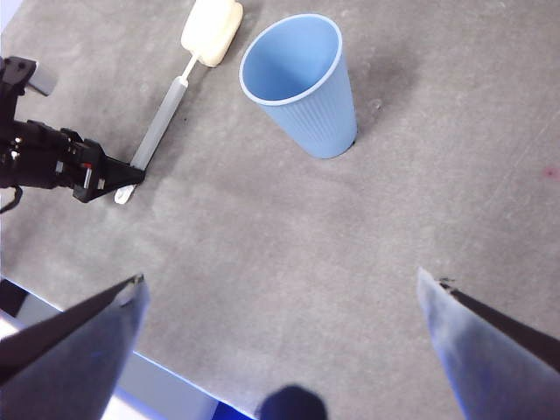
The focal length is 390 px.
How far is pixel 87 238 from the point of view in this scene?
462mm

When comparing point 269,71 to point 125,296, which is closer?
point 125,296

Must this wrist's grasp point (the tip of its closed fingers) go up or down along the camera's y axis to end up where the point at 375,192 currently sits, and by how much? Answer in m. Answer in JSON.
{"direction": "up", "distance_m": 0.040}

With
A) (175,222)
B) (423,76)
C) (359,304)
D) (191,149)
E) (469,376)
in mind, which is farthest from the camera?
(191,149)

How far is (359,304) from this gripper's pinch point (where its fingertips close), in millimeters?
201

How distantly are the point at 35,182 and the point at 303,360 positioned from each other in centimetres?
29.6

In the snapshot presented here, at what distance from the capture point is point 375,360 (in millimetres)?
299

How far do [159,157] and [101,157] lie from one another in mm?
72

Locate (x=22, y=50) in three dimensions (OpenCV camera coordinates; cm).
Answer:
(-46.5, -27.9, 69.2)

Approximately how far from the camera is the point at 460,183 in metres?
0.32

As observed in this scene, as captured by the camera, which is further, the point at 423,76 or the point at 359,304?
the point at 423,76

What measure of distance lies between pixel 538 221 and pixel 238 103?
317 mm

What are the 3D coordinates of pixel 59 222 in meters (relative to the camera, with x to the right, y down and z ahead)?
(-0.280, 0.017, 0.490)

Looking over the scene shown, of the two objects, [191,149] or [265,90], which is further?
[191,149]

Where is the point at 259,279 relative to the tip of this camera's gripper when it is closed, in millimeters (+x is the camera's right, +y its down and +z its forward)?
(-25, 39, 227)

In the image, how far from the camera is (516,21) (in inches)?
14.02

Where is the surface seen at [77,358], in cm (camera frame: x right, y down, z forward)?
(-4.7, 3.3, 8.8)

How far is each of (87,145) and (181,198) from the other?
0.11 m

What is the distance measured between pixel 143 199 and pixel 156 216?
0.03 m

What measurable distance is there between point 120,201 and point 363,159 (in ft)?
0.93

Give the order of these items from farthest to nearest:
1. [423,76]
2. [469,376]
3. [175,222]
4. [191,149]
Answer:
[191,149]
[175,222]
[423,76]
[469,376]

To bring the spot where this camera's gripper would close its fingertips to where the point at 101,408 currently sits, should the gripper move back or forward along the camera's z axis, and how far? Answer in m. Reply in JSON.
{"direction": "back", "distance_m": 0.034}

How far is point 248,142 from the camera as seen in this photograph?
0.42 meters

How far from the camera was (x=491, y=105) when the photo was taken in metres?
0.34

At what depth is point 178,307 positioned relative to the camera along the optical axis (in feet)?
1.25

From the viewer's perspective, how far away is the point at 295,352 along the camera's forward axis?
12.77 inches

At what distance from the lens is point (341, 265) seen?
33.6 centimetres
